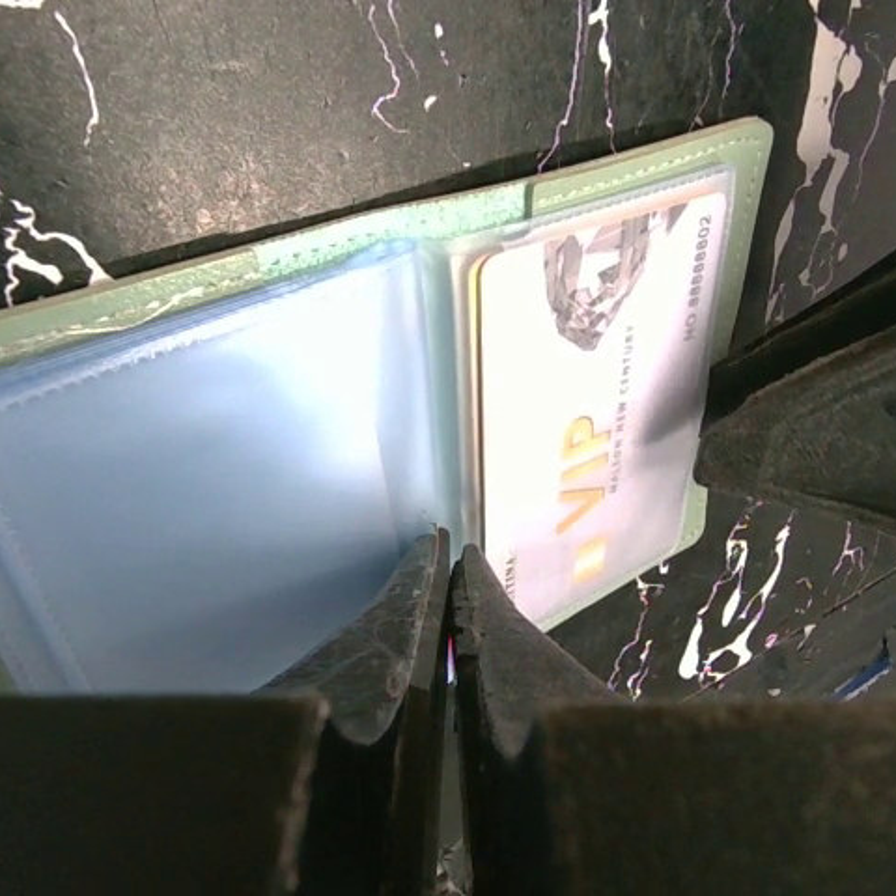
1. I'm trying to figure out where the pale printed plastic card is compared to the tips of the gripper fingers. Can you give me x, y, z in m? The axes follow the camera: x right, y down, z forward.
0.027, -0.046, -0.007
